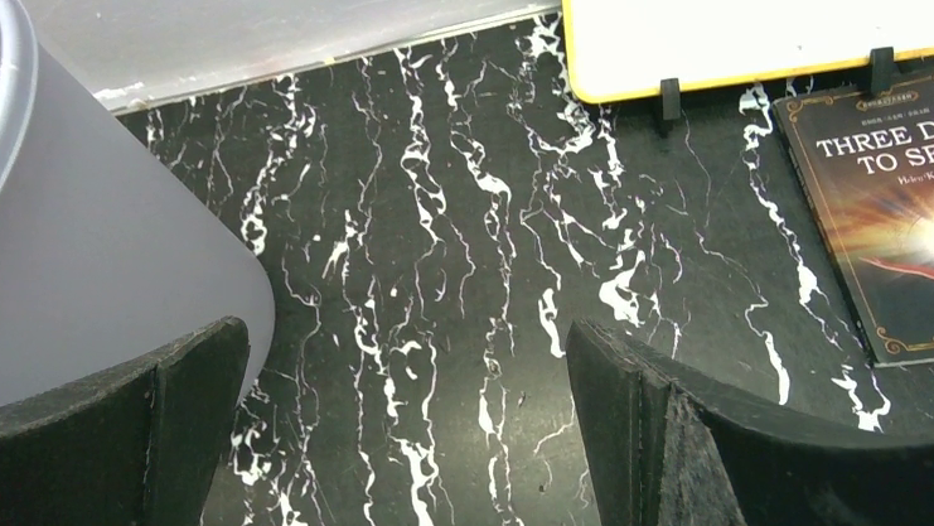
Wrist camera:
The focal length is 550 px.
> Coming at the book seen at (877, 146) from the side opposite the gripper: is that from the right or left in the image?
Right.
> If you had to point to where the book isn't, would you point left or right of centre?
Left.
